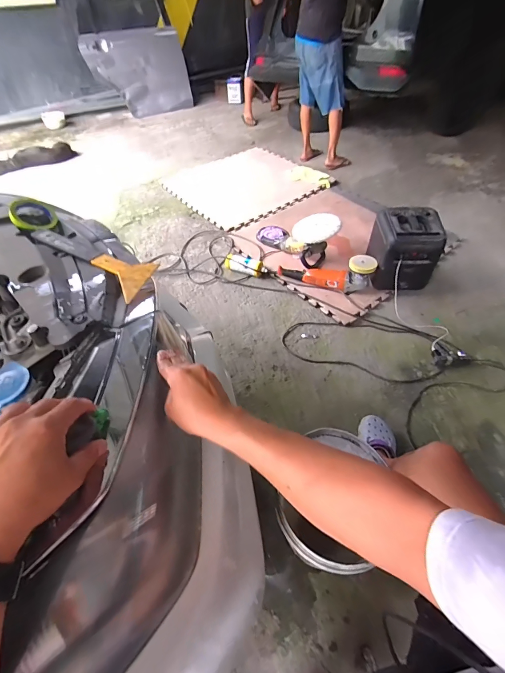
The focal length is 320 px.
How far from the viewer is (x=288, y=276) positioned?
1719mm

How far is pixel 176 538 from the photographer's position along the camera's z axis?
0.403 meters

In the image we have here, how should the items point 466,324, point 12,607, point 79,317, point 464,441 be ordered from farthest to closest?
1. point 466,324
2. point 464,441
3. point 79,317
4. point 12,607

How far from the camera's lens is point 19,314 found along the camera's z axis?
0.560m

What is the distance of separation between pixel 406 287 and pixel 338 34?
180.8cm

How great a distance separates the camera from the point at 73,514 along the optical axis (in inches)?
13.57

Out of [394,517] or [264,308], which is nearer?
[394,517]

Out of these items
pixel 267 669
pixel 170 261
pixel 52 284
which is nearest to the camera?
pixel 52 284

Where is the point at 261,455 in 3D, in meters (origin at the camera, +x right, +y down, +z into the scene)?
(0.011, 0.148, 0.401)

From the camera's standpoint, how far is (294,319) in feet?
5.204

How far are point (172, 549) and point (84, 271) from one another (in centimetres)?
50.0

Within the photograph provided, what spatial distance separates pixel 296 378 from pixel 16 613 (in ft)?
3.783

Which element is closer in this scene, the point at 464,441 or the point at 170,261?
the point at 464,441

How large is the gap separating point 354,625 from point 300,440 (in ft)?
2.570

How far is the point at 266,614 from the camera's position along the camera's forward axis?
2.860 feet

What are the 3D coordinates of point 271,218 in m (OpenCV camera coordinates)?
(0.126, -0.773, 2.116)

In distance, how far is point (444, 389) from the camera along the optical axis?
4.233ft

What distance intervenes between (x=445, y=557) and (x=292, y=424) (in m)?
1.022

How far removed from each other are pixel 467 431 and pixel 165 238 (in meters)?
1.955

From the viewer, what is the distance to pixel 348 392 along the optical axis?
50.81 inches

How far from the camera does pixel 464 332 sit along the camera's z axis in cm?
152.2

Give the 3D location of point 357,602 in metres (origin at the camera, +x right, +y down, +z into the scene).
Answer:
(0.279, 0.709, 0.862)

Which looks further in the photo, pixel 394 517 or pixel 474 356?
pixel 474 356
